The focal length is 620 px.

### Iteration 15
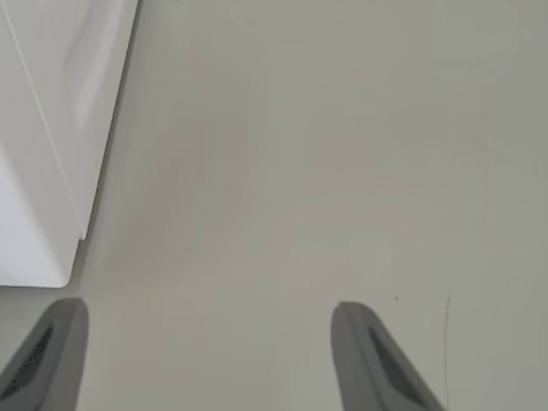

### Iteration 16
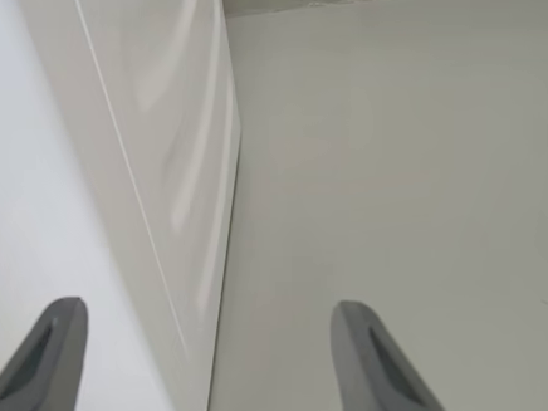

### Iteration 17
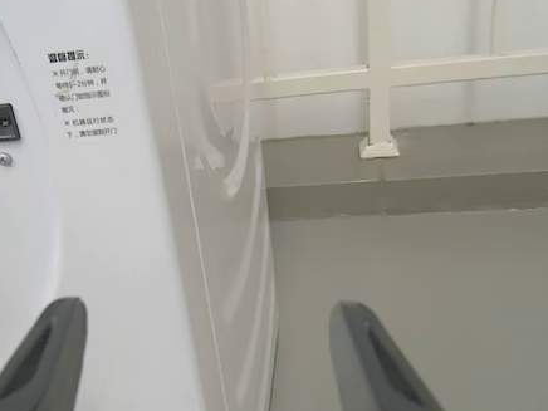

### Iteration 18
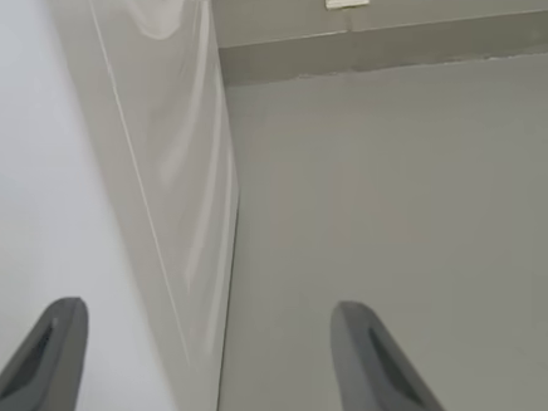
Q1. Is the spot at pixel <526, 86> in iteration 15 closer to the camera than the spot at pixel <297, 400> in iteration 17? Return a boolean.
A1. True

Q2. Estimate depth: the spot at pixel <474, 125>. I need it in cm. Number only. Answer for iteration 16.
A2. 67.8

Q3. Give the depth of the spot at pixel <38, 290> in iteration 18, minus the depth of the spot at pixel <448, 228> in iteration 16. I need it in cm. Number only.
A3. -25.4

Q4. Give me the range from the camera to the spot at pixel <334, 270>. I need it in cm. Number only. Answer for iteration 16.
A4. 55.8

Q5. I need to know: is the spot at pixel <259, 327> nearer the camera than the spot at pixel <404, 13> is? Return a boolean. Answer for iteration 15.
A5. True

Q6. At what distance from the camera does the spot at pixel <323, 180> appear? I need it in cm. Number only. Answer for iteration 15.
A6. 44.5

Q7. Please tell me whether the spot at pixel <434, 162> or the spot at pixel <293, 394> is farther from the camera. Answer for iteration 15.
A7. spot at pixel <434, 162>

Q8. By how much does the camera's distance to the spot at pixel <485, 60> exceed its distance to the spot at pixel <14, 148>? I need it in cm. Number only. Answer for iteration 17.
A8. 70.3

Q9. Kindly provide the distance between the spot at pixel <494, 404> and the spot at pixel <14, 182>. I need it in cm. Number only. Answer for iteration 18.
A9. 43.8

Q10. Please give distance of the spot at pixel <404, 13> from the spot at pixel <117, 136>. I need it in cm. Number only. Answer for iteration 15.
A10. 26.9

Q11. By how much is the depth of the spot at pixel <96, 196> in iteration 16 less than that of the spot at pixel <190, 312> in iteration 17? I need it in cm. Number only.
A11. 12.2

